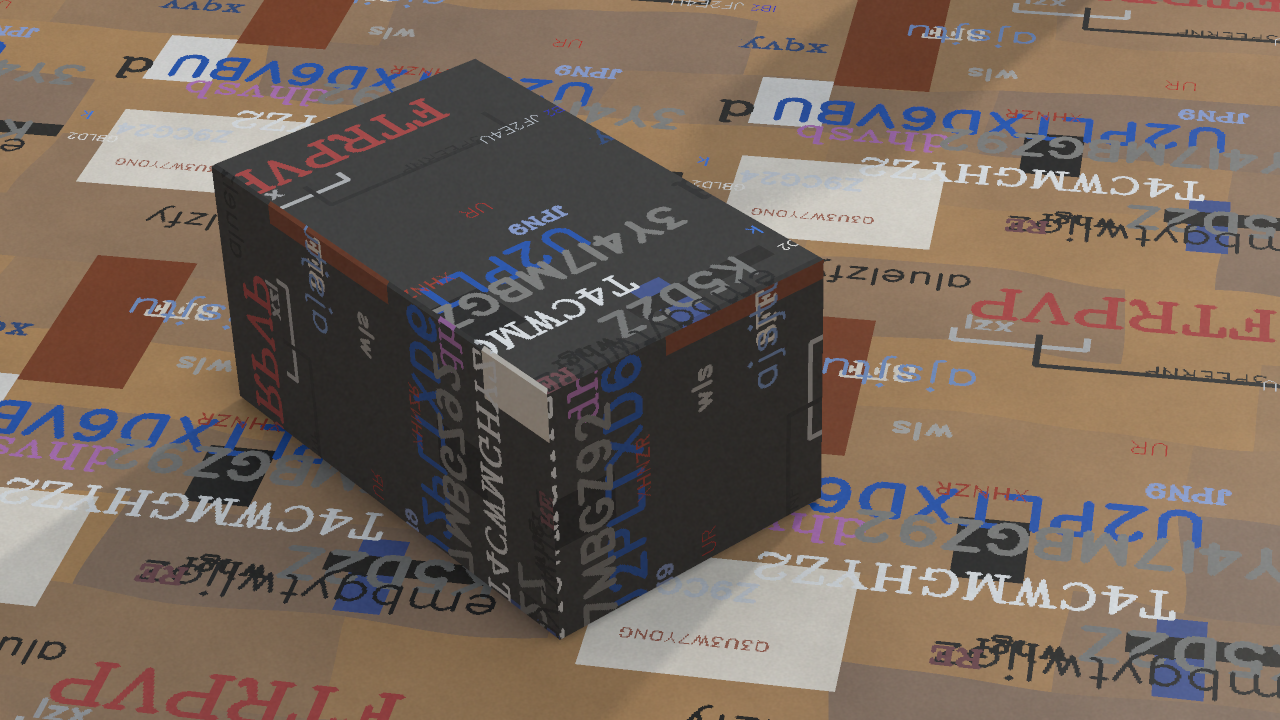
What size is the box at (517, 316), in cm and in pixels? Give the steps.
True span ≈ 15.3 cm
Opposite edges: (282, 137), (781, 518)
Apparent span = √((781 - 282)² + (518 - 137)²) = 628 px
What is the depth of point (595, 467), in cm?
64.1
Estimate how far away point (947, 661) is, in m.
0.65
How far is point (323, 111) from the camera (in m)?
0.87
